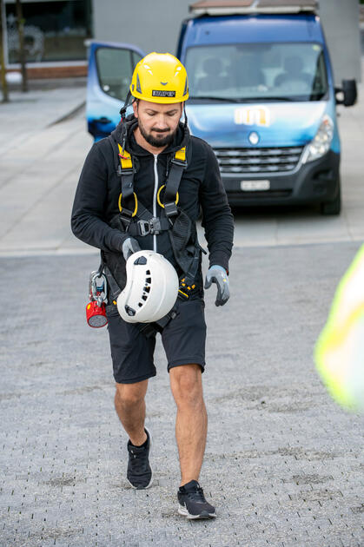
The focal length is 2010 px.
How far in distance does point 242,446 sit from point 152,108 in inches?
91.7

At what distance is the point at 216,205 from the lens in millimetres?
9007

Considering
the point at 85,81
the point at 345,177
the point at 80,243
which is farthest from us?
the point at 85,81

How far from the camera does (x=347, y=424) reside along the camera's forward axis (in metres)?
10.6

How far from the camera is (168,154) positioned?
28.1 ft

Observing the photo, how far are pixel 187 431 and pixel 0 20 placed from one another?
55.1 meters

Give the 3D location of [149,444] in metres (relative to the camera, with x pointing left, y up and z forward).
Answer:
(0.15, -0.79, 9.31)

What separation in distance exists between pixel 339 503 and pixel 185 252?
127 cm

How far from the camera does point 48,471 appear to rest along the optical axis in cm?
955

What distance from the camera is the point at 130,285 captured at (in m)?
8.17

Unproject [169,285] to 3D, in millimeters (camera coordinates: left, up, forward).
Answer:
(50, -48, 8219)

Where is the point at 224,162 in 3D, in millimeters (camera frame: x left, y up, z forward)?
(-491, 1277, 23125)

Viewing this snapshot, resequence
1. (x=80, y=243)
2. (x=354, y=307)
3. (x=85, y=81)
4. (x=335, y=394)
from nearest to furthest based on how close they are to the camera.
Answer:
1. (x=335, y=394)
2. (x=354, y=307)
3. (x=80, y=243)
4. (x=85, y=81)

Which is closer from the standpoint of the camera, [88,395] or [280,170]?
[88,395]

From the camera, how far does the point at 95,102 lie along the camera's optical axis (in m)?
25.7

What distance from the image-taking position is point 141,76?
27.4 ft

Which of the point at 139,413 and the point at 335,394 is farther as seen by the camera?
the point at 335,394

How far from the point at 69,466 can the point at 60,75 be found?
70.6 metres

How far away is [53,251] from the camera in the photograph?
21.4 m

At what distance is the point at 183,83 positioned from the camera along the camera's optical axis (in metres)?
8.42

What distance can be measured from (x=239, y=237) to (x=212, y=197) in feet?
43.6

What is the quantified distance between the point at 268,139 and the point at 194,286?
14.3 metres

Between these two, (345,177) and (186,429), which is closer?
(186,429)
